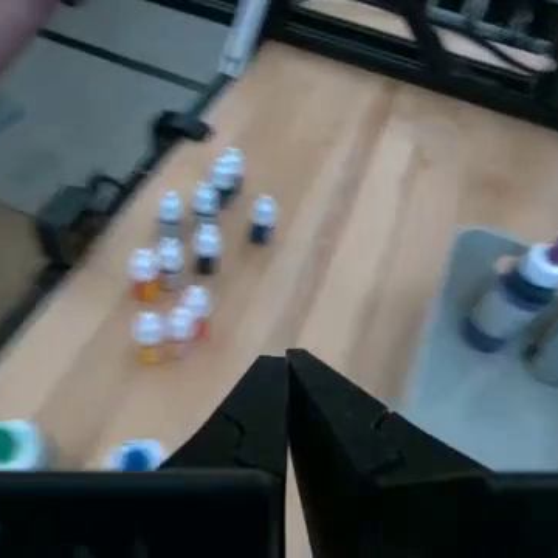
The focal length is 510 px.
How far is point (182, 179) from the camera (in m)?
0.478
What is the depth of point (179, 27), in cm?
223.4
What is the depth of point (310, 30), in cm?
64.9
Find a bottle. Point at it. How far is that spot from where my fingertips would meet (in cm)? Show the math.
Where the fingertips would meet: at (285, 369), depth: about 10.9 cm
Bottle: at (518, 295), depth: about 33.6 cm
Forward = object depth - fingertip depth = 33.6 - 10.9 = 22.7 cm
Right of the fingertips: about 17.9 cm
Down from the fingertips: about -1.1 cm
Distance = sqrt(forward^2 + right^2 + down^2) = sqrt(22.7^2 + 17.9^2 + (-1.1)^2) = 28.9 cm
